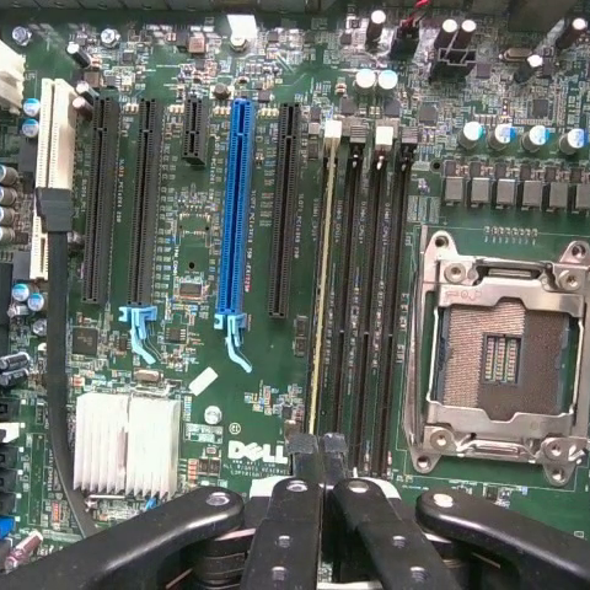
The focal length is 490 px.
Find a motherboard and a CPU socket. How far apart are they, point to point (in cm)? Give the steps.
Motherboard: at (350, 212), depth ≈ 20.7 cm
CPU socket: at (507, 326), depth ≈ 20.2 cm
Gap in the image plane ≈ 8.1 cm
Depth gap = 20.7 - 20.2 = 0.5 cm
Distance = sqrt(gap in the image plane^2 + depth gap^2) = sqrt(8.1^2 + 0.5^2) = 8.1 cm
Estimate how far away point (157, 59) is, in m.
0.215
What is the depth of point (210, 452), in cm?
21.7
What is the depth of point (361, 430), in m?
0.207
